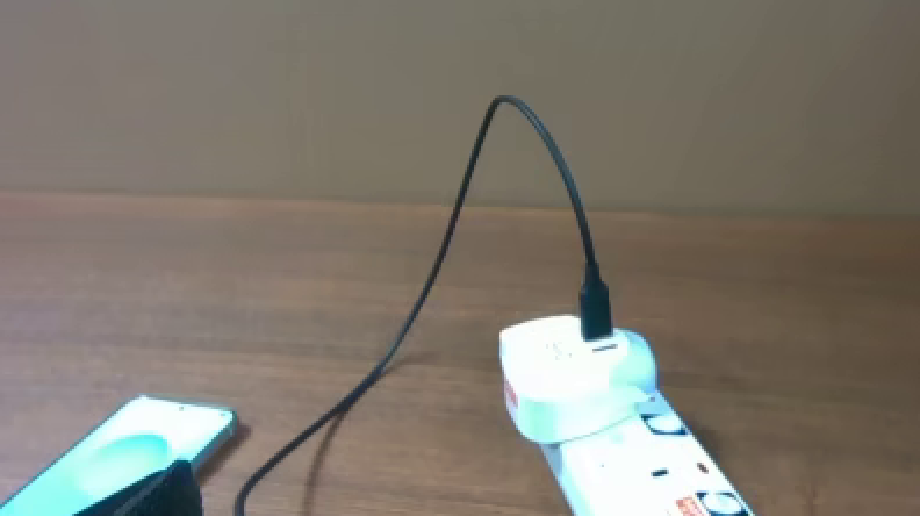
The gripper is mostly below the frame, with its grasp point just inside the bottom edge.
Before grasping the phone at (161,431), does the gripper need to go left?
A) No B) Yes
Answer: B
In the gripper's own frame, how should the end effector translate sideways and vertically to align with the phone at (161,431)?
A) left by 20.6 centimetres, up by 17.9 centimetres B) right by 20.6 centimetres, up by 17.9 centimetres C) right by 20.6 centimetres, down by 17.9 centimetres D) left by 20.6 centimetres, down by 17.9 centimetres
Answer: D
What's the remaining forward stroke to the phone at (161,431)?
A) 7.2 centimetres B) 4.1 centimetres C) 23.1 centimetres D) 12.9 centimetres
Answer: C
